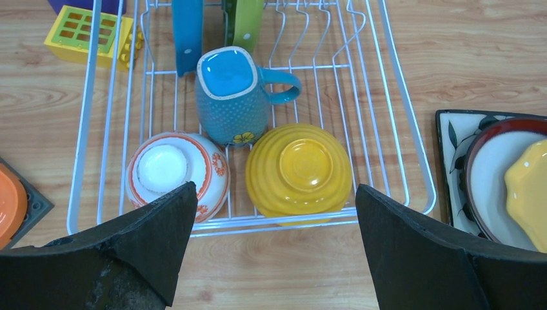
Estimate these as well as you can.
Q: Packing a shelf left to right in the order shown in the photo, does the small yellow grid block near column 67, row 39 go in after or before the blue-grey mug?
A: Before
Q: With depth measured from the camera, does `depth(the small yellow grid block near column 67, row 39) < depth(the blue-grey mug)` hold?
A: No
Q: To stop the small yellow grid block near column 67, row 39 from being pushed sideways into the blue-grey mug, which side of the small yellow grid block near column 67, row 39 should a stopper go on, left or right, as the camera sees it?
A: Right
